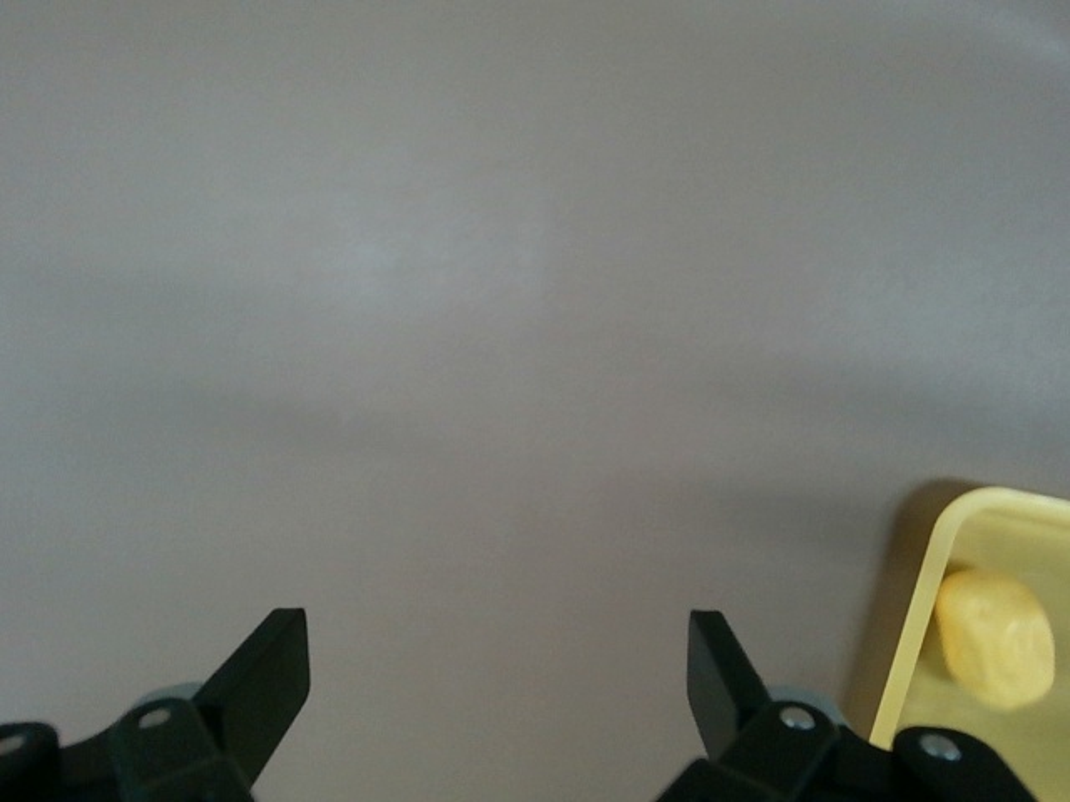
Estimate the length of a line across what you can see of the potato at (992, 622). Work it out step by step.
Actual span ≈ 8.9 cm
Endpoints: (982, 570), (1010, 709)
Span in pixels = √((1010 − 982)² + (709 − 570)²) = 142 px
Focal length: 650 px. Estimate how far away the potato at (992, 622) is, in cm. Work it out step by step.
Depth = focal length × actual span / span in pixels = 650 × 8.9 / 142 = 40.7 cm
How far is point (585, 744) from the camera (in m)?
0.514
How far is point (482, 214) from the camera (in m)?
0.472
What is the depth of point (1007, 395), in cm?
43.3
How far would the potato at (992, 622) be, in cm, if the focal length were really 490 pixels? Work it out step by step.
Depth = focal length × actual span / span in pixels = 490 × 8.9 / 142 = 30.7 cm
